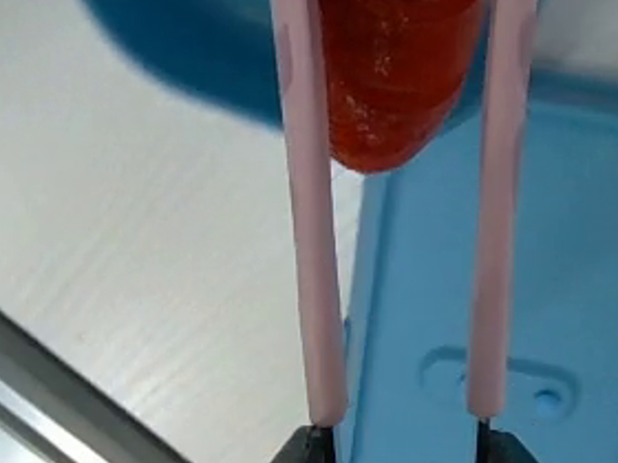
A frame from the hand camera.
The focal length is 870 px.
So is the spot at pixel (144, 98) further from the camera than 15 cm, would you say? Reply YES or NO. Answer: YES
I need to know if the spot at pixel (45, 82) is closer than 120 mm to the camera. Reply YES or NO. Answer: NO
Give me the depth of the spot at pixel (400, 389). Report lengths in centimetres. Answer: 26.5 cm
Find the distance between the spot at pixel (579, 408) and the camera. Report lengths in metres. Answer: 0.252 m
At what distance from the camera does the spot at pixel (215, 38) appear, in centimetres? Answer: 21.7 cm
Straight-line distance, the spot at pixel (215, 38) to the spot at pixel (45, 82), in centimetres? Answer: 6.5 cm
